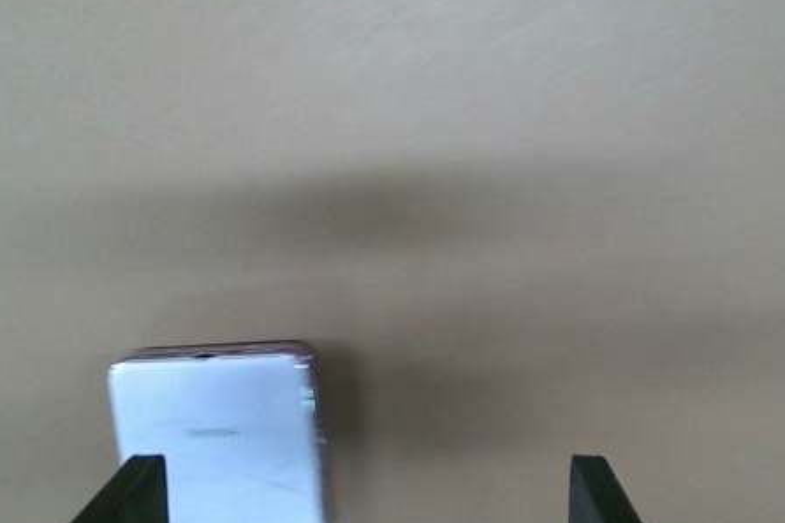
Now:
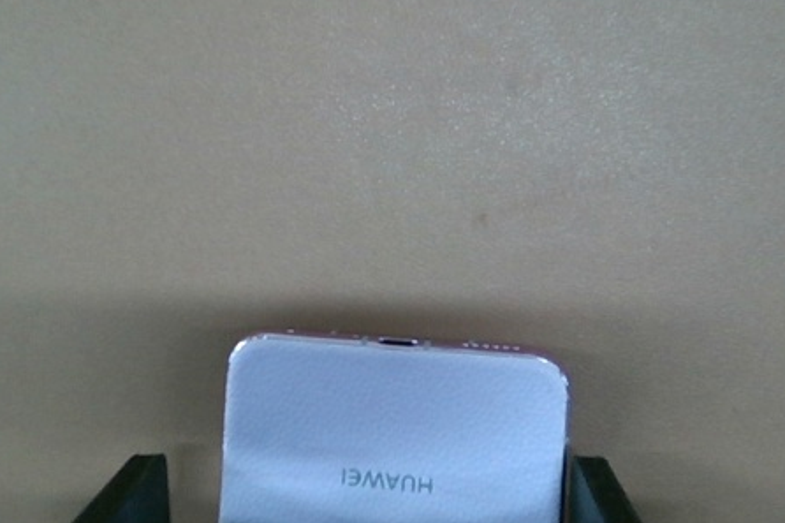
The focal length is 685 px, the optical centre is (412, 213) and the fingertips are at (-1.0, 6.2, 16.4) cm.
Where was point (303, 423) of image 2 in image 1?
[158, 408]
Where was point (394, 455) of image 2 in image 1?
[213, 419]
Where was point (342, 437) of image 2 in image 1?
[181, 413]
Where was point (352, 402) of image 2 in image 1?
[184, 393]
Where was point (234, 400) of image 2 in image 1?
[117, 400]
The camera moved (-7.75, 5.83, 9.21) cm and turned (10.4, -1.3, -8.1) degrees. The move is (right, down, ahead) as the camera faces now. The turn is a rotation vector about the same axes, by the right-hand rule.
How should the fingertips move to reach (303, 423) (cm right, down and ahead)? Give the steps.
Same point in image 1: (158, 408)
Lens distortion: small
With the camera's turn undone = (158, 408) rotated by (-10.4, 1.3, 8.1) degrees = (124, 508)
Disparity in x = 124 − 303 = -179 px
Pixels from centre = 124 − 412 = -288 px
Depth = (focal length × move right − pixels from centre × move ahead) ÷ disparity = (685 × (-7.75) − (-288) × 9.21) ÷ (-179) = (-5308.75 − (-2652.48)) ÷ (-179) = -2656.27 ÷ (-179) = 14.8 cm
Right of the camera = (x − centre x) × depth ÷ focal length = (303 − 412) × 14.8 ÷ 685 = -2.4 cm
Down from the camera = (y − centre y) × depth ÷ focal length = (423 − 213) × 14.8 ÷ 685 = 4.5 cm
Offset = (right, down, depth) − fingertips = (-2.4, 4.5, 14.8) − (-1.0, 6.2, 16.4) = (-1.4, -1.7, -1.6) cm
Is that point where the fingertips would close? maybe
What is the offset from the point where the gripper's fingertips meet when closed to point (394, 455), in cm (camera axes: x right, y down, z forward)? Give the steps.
Same point in image 1: (213, 419)
Lens distortion: small
With the camera's turn undone = (213, 419) rotated by (-10.4, 1.3, 8.1) degrees = (178, 529)
Disparity in x = 178 − 394 = -216 px
Pixels from centre = 178 − 412 = -234 px
Depth = (focal length × move right − pixels from centre × move ahead) ÷ disparity = (685 × (-7.75) − (-234) × 9.21) ÷ (-216) = (-5308.75 − (-2155.14)) ÷ (-216) = -3153.61 ÷ (-216) = 14.6 cm
Right of the camera = (x − centre x) × depth ÷ focal length = (394 − 412) × 14.6 ÷ 685 = -0.4 cm
Down from the camera = (y − centre y) × depth ÷ focal length = (455 − 213) × 14.6 ÷ 685 = 5.2 cm
Offset = (right, down, depth) − fingertips = (-0.4, 5.2, 14.6) − (-1.0, 6.2, 16.4) = (0.6, -1.0, -1.8) cm
Is that point where the fingertips would close? maybe
